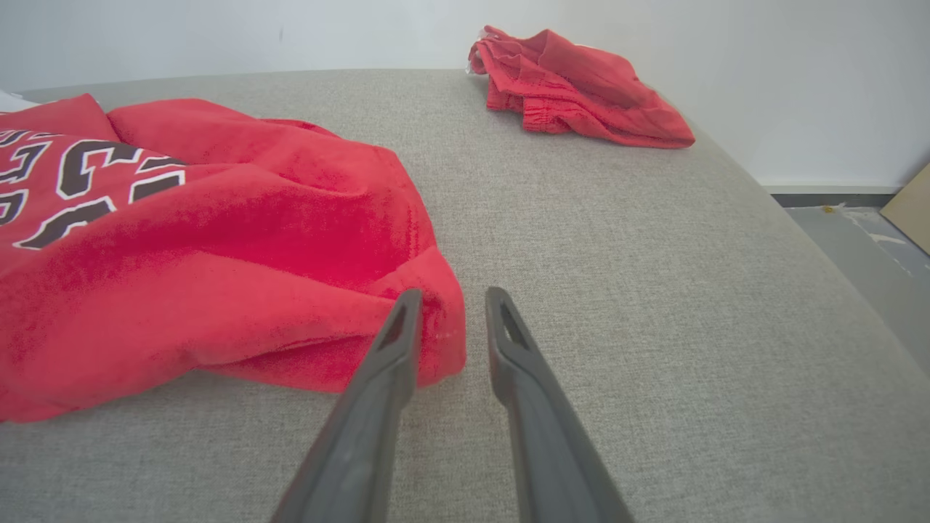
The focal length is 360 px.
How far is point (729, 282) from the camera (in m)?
0.200
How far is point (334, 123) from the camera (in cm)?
27.7
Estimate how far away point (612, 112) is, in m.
0.273
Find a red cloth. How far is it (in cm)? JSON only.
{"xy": [563, 82], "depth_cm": 26.4}
